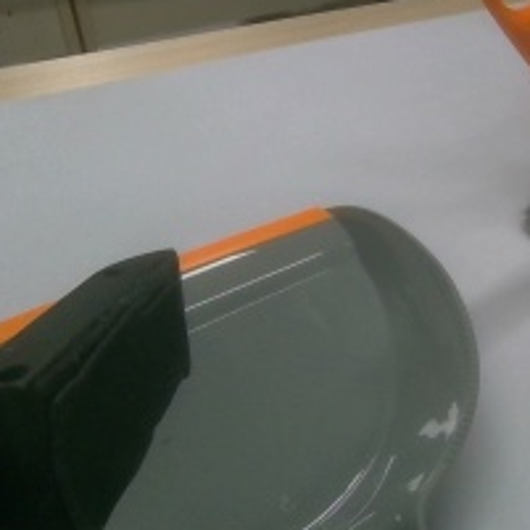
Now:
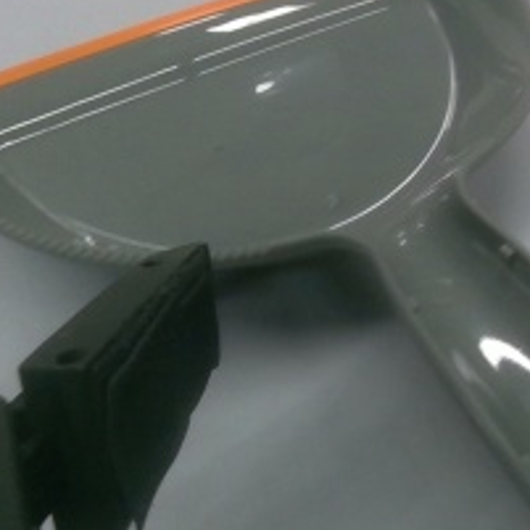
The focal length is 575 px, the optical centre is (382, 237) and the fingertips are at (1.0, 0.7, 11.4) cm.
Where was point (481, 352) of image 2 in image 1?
out of view
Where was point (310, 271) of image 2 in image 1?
out of view
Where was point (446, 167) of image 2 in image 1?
[399, 475]
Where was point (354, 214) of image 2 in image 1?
[304, 526]
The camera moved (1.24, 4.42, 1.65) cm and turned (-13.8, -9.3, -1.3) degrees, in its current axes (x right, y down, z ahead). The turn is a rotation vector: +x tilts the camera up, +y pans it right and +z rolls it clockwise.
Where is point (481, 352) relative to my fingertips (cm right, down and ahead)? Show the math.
Same point in image 1: out of view, so can't triangulate
Depth by eye ≈ 12.5 cm
Right of the camera = (x - centre x) * depth / focal length = (481 - 382) * 12.5 / 575 = 2.2 cm
Down from the camera = (y - centre y) * depth / focal length = (352 - 237) * 12.5 / 575 = 2.5 cm
From the fingertips = (right, down, depth) - fingertips = (2.2, 2.5, 12.5) - (1.0, 0.7, 11.4) = (1.2, 1.8, 1.1) cm
Between the fingers? no
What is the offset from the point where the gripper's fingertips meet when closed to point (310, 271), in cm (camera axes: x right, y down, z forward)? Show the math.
Same point in image 1: out of view, so can't triangulate
Depth by eye ≈ 15.3 cm
Right of the camera = (x - centre x) * depth / focal length = (310 - 382) * 15.3 / 575 = -1.9 cm
Down from the camera = (y - centre y) * depth / focal length = (271 - 237) * 15.3 / 575 = 0.9 cm
From the fingertips = (right, down, depth) - fingertips = (-1.9, 0.9, 15.3) - (1.0, 0.7, 11.4) = (-2.9, 0.2, 3.9) cm
Between the fingers? no
